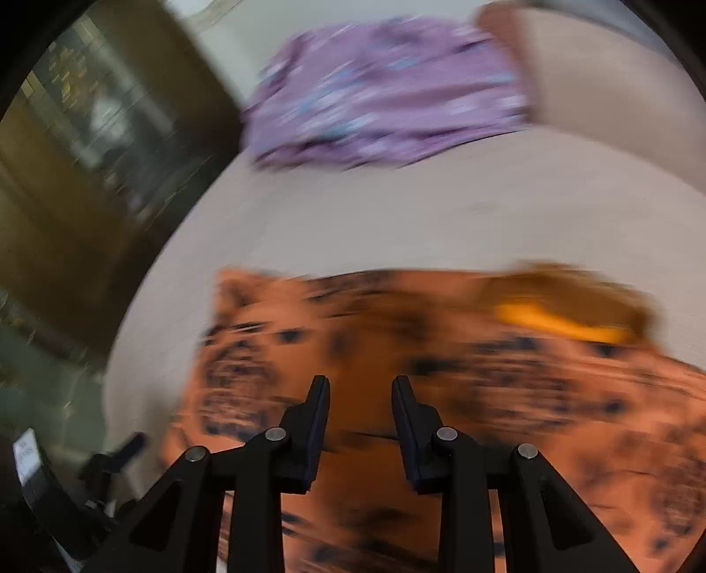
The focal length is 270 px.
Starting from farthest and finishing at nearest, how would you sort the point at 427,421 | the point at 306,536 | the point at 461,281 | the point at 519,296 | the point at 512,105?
the point at 512,105 > the point at 461,281 > the point at 519,296 > the point at 306,536 > the point at 427,421

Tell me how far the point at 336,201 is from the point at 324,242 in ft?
0.217

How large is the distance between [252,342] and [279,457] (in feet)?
0.463

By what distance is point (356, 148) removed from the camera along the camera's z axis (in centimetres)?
29.5

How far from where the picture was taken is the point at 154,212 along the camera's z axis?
2.199ft

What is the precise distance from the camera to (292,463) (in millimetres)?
69

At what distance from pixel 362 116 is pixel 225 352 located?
12.04 inches

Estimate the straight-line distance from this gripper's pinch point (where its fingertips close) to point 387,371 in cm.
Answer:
3.9

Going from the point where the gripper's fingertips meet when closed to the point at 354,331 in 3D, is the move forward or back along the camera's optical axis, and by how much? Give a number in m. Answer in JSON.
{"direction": "forward", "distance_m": 0.056}

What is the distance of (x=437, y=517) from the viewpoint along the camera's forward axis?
0.327 ft

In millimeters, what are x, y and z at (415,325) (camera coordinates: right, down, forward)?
(38, 10, 172)

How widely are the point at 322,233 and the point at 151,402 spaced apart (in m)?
0.295

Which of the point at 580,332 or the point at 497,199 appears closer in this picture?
the point at 580,332

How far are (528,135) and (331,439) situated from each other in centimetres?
43.0

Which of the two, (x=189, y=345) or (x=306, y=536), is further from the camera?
(x=189, y=345)

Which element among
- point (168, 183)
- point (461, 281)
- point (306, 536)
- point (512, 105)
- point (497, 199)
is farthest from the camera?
point (168, 183)

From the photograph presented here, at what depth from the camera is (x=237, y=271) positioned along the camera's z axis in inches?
7.99

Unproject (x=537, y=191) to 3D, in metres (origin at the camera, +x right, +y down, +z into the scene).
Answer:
(0.184, -0.121, 0.212)

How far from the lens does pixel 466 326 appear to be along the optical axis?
15.9cm

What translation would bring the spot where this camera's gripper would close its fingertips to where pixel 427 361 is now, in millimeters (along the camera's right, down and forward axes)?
(42, -5, 29)

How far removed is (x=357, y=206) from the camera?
0.282 metres

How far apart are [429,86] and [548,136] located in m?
0.184

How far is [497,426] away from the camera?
12.3 centimetres

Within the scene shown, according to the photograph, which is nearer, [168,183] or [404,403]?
[404,403]

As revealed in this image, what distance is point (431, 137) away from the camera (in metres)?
0.284

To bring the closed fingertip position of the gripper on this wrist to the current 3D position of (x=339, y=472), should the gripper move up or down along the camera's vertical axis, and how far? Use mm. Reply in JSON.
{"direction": "down", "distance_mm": 55}

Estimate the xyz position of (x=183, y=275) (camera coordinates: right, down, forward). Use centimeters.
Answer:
(-26.8, -5.2, 35.5)
